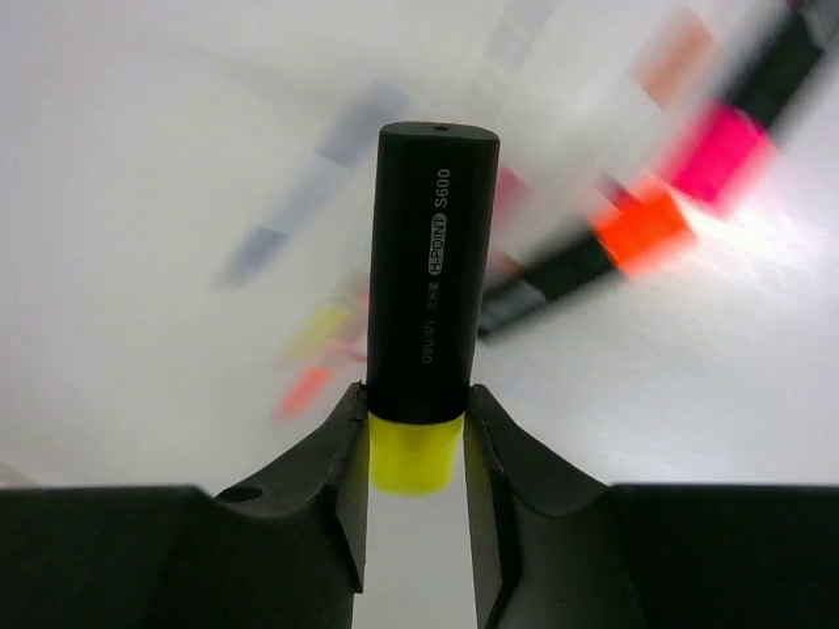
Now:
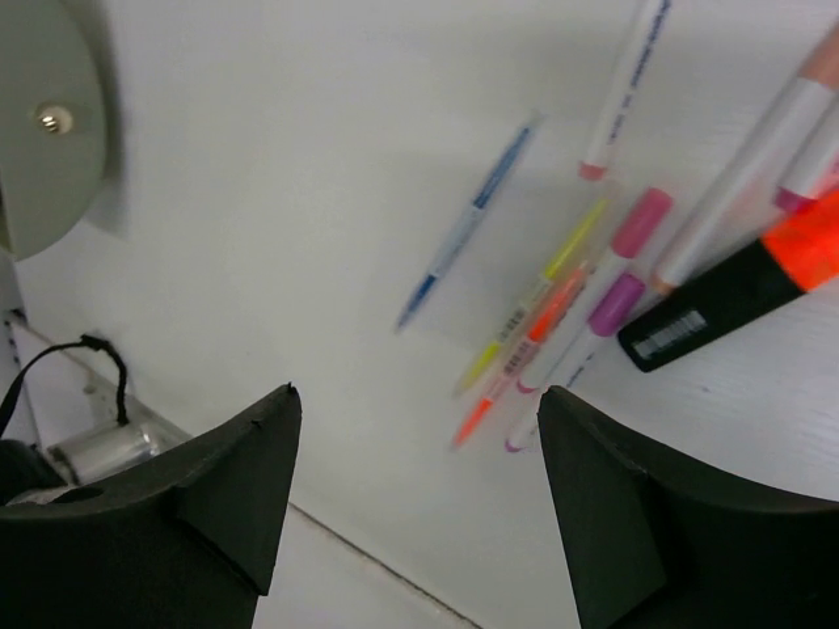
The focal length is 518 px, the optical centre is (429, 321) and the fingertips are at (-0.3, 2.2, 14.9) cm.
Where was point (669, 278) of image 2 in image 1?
[518, 257]
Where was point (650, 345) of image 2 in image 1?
[492, 317]
